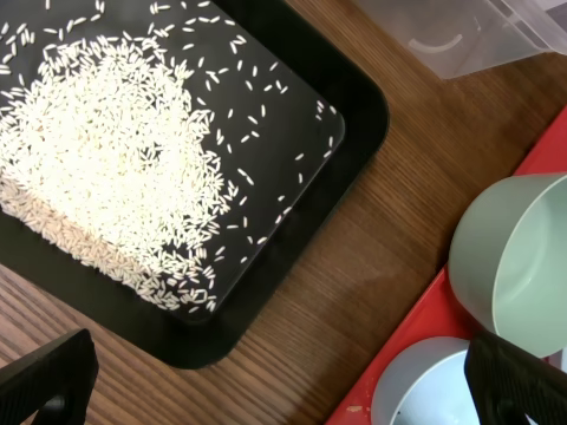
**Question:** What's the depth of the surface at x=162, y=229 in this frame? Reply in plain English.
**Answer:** The surface at x=162, y=229 sits about 228mm away.

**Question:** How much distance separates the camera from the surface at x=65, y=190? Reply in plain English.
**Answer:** The surface at x=65, y=190 sits about 215mm away.

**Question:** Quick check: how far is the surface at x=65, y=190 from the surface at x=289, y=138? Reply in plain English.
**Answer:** ~133mm

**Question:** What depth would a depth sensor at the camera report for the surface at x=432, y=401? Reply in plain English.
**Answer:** Roughly 275mm.

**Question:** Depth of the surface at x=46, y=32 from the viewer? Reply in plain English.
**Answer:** Its depth is about 206mm.

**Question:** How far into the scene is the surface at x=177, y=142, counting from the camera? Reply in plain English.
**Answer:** The surface at x=177, y=142 sits about 225mm away.

